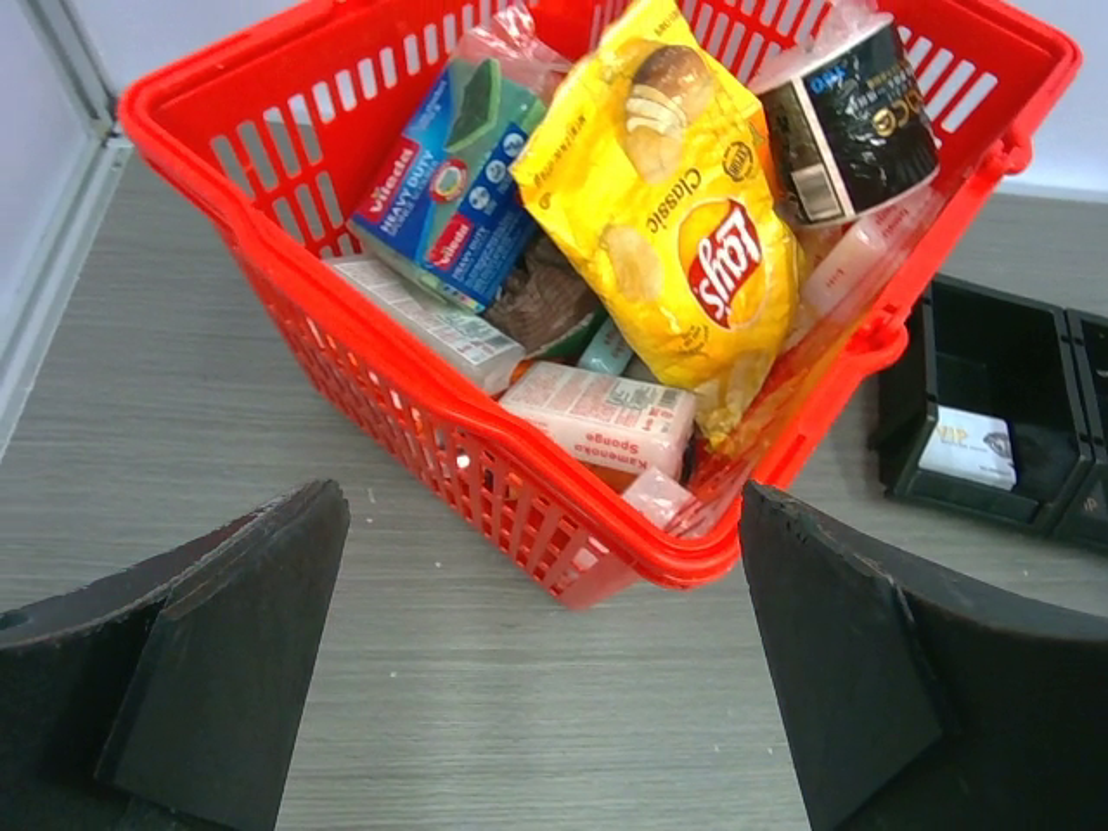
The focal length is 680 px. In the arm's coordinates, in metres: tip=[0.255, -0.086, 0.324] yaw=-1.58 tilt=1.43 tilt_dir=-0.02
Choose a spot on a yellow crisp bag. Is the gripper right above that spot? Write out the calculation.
Yellow crisp bag: at (641, 172)
Where the gripper would land: (476, 712)
Offset right in the picture: about 0.071 m
Offset up in the picture: about 0.264 m
Picture right, in the arm's axes = (cos(yaw), sin(yaw)) = (cos(-1.58), sin(-1.58)) = (-0.009, -1.000)
Picture up, in the arm's axes = (-sin(yaw), cos(yaw)) = (1.000, -0.009)
Move = offset right * picture right + offset up * picture up = 0.071 * (-0.009, -1.000) + 0.264 * (1.000, -0.009) = (0.263, -0.073) m
New position = tip + move = (0.255, -0.086) + (0.263, -0.073) = (0.518, -0.159) m
Length of the move = sqrt(0.263^2 + (-0.073)^2) = 0.273 m
Lined up (within 0.02 m)? 0.273 >= 0.02, so no
